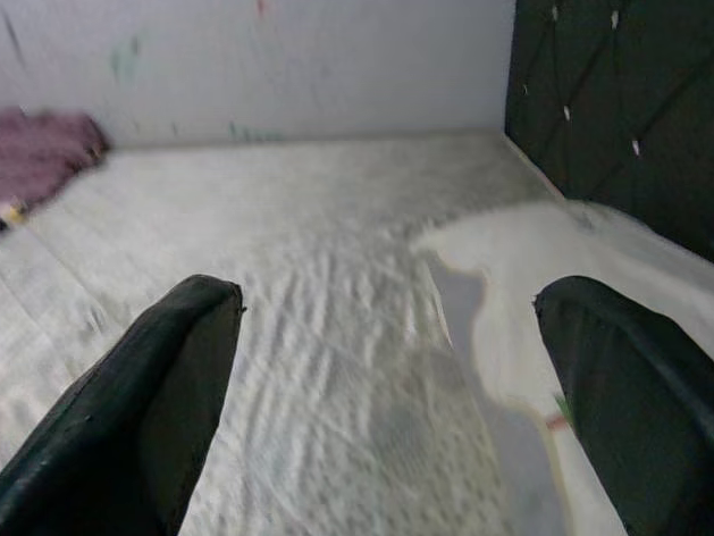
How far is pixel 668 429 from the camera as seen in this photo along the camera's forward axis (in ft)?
0.22

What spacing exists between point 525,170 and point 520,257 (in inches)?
26.50

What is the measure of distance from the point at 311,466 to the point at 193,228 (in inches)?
25.25

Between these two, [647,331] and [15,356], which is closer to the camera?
[647,331]

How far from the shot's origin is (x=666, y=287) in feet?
1.44

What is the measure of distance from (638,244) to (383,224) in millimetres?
504

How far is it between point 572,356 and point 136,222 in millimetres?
1087

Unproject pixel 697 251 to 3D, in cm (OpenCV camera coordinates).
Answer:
(45.1, -2.2, 61.2)

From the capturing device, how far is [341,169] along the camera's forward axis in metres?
1.21

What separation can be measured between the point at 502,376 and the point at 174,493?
40.7cm

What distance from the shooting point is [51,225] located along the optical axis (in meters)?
1.04

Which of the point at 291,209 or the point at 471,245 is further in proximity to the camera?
the point at 291,209

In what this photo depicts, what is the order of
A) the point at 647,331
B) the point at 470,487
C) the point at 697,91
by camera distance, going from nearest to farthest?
the point at 647,331 < the point at 470,487 < the point at 697,91

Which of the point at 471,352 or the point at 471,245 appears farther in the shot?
the point at 471,245

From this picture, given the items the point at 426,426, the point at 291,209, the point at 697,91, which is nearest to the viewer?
the point at 426,426

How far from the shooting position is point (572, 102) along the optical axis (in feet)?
3.06

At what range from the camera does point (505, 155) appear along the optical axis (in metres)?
1.23

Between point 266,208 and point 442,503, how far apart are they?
0.75 m

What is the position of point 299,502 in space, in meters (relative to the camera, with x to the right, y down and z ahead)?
(-0.057, 0.232, 0.459)

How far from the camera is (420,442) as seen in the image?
1.681 ft

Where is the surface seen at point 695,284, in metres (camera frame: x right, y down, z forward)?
(0.320, 0.016, 0.438)

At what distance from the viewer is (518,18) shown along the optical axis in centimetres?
121.4

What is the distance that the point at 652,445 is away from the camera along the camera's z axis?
0.228 ft
